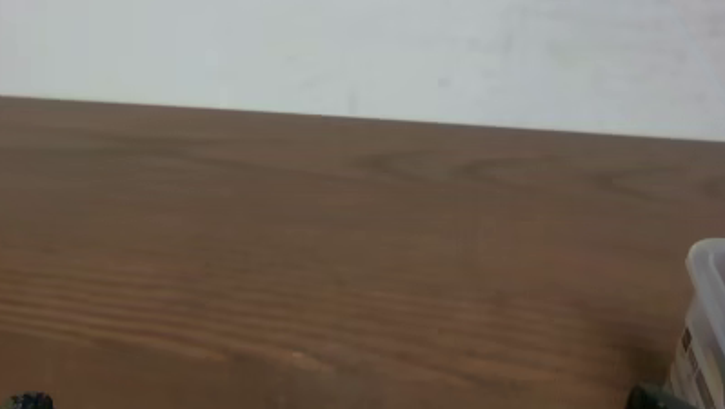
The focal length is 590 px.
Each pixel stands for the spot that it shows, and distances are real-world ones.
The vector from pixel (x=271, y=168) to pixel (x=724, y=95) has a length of 17.2 inches.
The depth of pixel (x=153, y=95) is 24.7 inches.
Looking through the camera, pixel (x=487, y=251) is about 16.9 inches away.
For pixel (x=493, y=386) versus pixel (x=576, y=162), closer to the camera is pixel (x=493, y=386).
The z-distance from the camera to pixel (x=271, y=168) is 20.5 inches.
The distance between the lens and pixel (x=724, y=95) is 23.0 inches.
